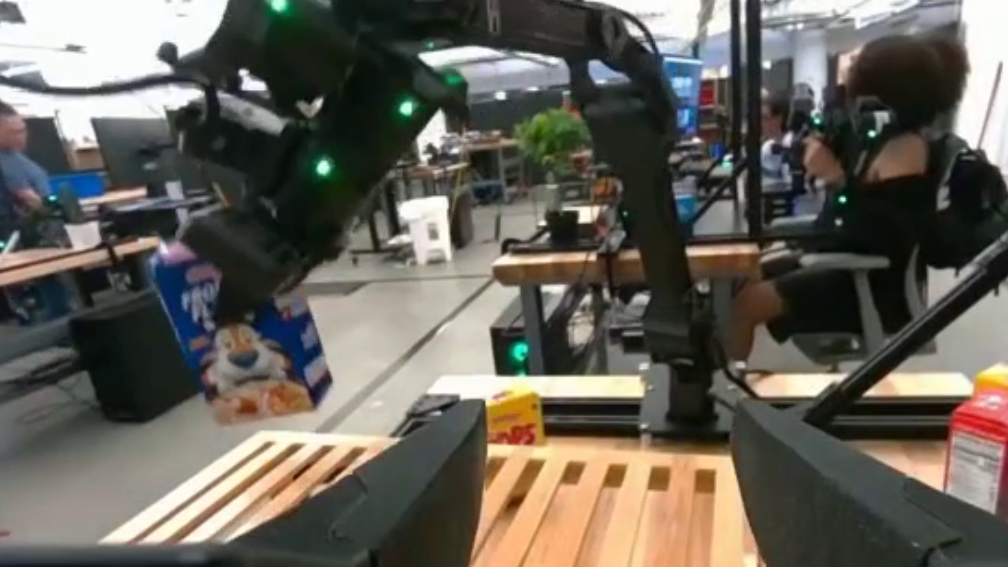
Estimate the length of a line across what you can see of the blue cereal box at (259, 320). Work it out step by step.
Physical span ≈ 9.0 cm
Endpoints: (184, 350), (305, 302)
Apparent span = sqrt((305 - 184)^2 + (350 - 302)^2) = 130 px
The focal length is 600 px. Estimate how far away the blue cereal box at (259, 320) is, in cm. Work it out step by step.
Distance = focal length * physical span / apparent span = 600 * 9.0 / 130 = 41.5 cm
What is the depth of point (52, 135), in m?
3.738
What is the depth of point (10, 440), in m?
2.844
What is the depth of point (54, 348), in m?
3.352
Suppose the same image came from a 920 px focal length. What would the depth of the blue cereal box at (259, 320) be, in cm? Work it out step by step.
Distance = focal length * physical span / apparent span = 920 * 9.0 / 130 = 63.7 cm
